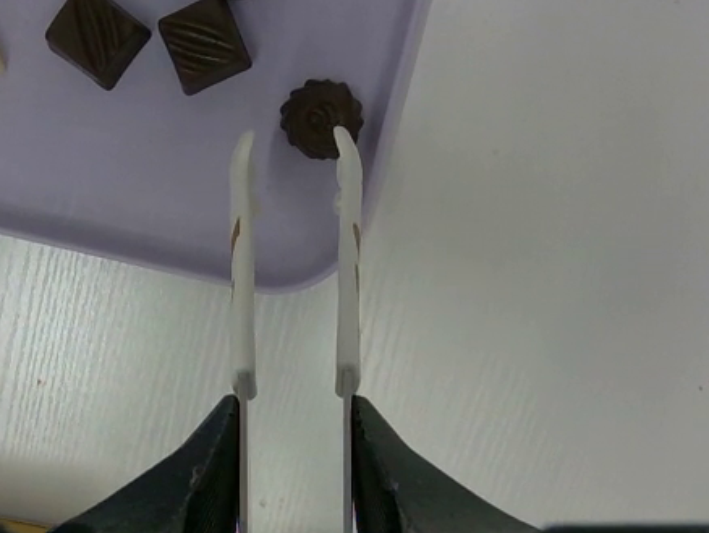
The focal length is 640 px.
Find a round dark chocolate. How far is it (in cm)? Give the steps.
Position in the image: (324, 104)
Edge pixels: (291, 144), (350, 94)
Size in the image = √((350 − 291)² + (144 − 94)²) = 77 px
Real size ≈ 2.7 cm
Distance = focal length × real size / size in the image = 640 × 2.7 / 77 = 22.4 cm
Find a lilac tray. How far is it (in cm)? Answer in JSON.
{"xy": [33, 153], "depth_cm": 23.5}
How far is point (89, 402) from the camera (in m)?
0.260
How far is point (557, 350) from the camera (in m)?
0.262
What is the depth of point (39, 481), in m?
0.267
